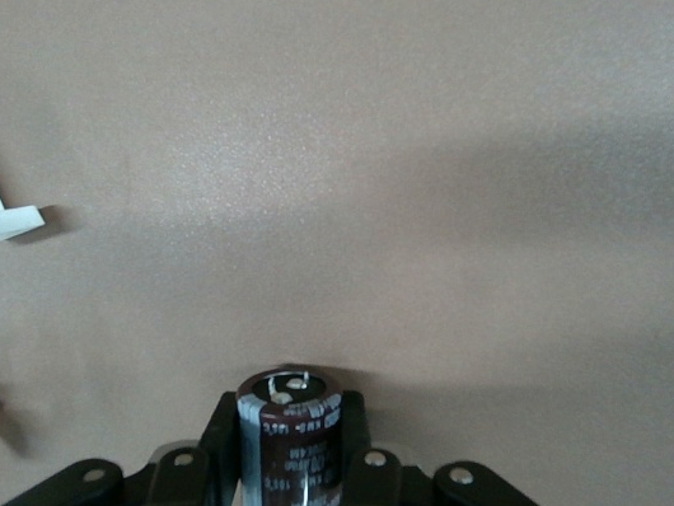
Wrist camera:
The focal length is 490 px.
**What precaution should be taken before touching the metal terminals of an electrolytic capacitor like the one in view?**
Make sure it is safely discharged first, since it may still hold a charge.

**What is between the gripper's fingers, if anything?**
A dark brown cylindrical capacitor

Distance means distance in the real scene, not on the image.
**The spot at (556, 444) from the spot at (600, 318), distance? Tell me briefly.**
Around 4.0 cm.

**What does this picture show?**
A black gripper holds a dark brown cylindrical capacitor with pale printing over a plain greyish-beige surface, with part of a white object at the left edge.

